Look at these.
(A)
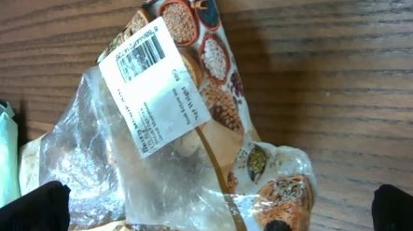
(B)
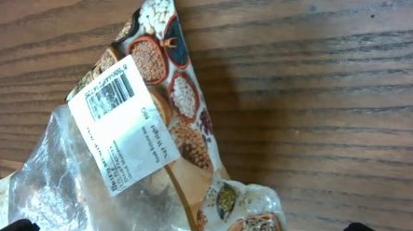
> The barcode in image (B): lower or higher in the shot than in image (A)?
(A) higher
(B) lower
B
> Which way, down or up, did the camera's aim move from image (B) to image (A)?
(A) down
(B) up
A
